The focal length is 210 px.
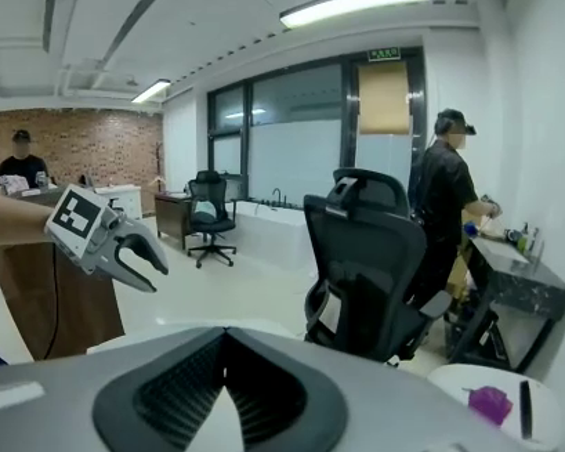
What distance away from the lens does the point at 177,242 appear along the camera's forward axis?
9.202ft

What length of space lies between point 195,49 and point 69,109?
102.00 inches

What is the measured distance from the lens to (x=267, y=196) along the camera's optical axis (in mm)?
3320

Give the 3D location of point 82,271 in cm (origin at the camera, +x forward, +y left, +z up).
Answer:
(48.7, 65.9, -16.1)

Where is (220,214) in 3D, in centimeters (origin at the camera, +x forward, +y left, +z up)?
(252.9, 77.2, 14.1)

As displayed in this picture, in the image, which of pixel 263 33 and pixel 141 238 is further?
pixel 263 33

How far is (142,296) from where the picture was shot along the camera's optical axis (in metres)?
1.60

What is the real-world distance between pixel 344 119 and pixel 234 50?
6.178 ft

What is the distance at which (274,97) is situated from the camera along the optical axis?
291.0 centimetres

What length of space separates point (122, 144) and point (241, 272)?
11.848 ft

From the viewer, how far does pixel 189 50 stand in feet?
7.36

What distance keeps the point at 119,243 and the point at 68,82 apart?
3718mm

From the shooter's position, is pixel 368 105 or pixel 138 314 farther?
pixel 368 105

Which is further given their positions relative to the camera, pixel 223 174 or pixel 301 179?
pixel 223 174

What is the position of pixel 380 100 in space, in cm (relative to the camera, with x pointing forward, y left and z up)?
(223.1, -120.6, 143.5)

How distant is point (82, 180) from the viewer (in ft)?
7.52

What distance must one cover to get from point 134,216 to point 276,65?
3642mm

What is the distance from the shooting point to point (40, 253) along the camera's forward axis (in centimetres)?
35.9

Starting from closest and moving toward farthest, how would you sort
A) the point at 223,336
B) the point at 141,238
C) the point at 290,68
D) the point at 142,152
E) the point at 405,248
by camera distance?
the point at 223,336
the point at 141,238
the point at 405,248
the point at 290,68
the point at 142,152

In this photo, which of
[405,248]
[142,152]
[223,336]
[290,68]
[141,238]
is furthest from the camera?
[142,152]

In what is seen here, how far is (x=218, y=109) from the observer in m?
3.47

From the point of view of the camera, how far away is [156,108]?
365.3 centimetres

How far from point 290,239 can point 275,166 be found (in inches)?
53.11
